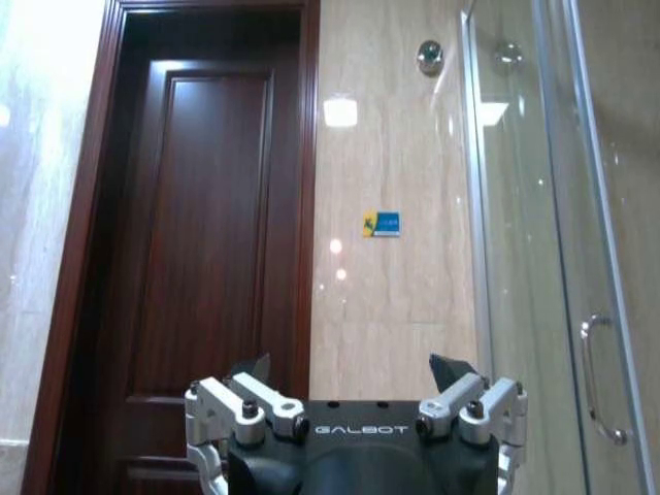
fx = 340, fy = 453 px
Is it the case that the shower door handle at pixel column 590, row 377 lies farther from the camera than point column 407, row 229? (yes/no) no
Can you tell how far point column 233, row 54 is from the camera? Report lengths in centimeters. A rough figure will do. 135 cm
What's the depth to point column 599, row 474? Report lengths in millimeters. 560 mm
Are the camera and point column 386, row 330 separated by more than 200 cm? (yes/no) no
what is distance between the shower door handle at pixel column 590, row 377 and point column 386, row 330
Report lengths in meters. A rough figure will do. 0.53 m
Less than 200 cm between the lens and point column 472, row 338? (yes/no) yes
